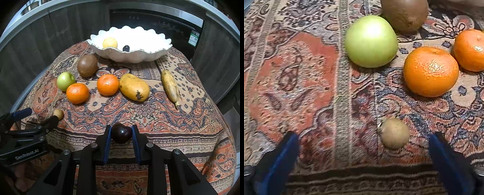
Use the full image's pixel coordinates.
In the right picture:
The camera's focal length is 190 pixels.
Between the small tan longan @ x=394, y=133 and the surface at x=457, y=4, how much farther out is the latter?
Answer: 10.1 cm
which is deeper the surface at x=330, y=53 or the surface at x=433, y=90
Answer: the surface at x=330, y=53
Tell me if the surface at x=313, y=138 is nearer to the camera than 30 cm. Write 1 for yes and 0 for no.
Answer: 1
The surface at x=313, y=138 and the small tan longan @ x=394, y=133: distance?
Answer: 6.6 cm
